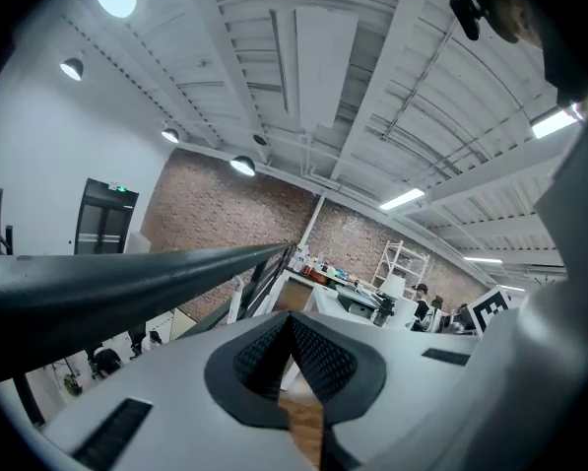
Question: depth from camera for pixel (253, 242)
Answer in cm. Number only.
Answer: 384.6

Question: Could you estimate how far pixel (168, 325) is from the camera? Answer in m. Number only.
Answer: 3.241

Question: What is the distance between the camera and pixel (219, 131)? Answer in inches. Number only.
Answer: 135.8

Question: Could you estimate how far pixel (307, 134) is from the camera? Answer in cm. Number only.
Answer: 211.8

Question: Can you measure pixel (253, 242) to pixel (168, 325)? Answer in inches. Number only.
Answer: 146.9

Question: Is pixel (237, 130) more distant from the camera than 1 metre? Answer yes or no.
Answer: Yes

